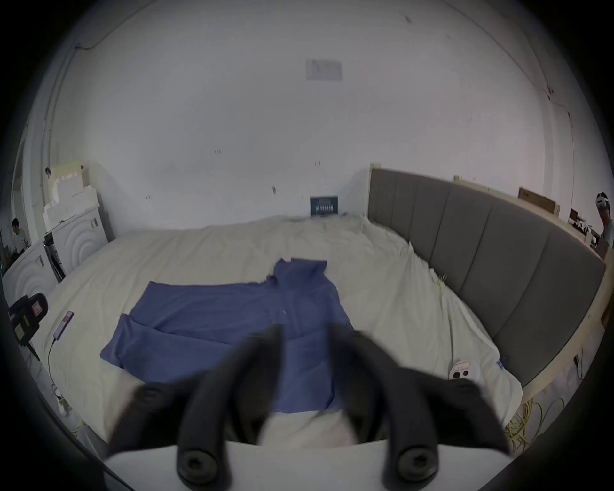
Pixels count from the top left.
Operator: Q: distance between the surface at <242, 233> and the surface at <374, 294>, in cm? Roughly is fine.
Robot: approx 69 cm
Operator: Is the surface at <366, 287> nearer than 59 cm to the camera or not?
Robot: yes
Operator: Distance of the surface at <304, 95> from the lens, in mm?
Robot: Somewhere near 833 mm.
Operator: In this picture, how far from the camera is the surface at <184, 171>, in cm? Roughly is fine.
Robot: About 95 cm.
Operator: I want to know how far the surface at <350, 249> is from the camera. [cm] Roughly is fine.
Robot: 66 cm from the camera.
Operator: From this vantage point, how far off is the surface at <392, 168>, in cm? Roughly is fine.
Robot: Estimated at 106 cm.
